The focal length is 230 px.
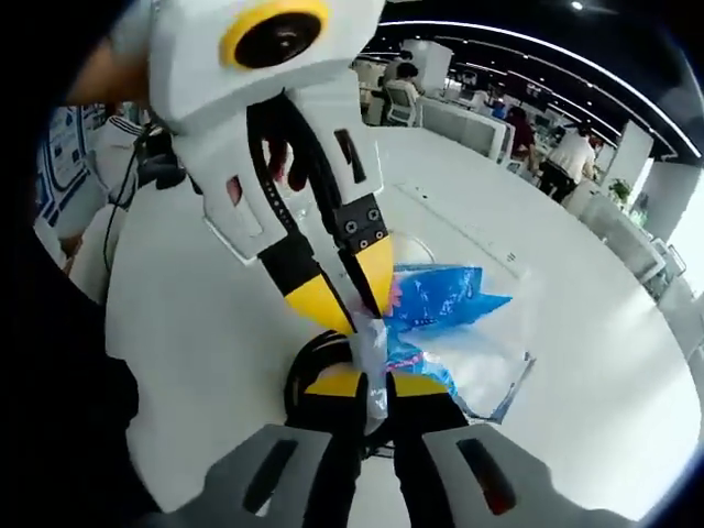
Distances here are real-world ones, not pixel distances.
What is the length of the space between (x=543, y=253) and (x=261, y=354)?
1.701ft

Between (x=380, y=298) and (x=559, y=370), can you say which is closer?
(x=380, y=298)

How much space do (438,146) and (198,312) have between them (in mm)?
875

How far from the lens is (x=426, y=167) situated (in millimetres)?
573

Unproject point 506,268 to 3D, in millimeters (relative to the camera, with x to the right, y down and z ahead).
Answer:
(219, 1, 336)

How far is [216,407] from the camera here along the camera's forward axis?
5.90 inches

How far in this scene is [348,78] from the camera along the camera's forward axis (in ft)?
0.239

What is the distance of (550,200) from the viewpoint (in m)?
0.660

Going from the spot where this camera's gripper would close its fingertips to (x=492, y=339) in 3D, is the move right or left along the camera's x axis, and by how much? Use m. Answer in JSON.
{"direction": "right", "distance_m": 0.127}

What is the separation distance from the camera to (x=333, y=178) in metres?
0.094

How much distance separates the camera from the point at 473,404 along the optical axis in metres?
0.179

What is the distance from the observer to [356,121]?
8.5 centimetres

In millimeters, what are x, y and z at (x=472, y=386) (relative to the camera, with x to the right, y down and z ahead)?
(98, 114, 191)

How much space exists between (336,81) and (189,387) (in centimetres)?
26.5

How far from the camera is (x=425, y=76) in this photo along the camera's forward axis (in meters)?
3.443

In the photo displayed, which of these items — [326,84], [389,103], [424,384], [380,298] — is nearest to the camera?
[326,84]

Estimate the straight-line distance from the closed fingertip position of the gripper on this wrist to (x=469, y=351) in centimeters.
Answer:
12.7

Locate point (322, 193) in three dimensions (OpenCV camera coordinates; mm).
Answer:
(-22, -34, 99)

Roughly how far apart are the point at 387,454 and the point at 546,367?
0.224 metres

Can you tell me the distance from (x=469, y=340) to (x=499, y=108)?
3366 mm

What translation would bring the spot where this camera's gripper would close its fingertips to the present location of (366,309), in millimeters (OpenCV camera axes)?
(-14, -31, 12)

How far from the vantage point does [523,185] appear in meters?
0.684

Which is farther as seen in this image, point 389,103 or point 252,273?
point 389,103

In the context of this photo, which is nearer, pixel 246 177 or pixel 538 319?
pixel 246 177

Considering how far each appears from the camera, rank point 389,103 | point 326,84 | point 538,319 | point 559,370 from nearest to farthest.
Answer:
point 326,84 < point 559,370 < point 538,319 < point 389,103

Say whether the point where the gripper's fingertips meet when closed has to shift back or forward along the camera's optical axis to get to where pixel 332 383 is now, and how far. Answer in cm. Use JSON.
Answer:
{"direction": "back", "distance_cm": 3.4}

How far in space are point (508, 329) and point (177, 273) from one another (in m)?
0.447
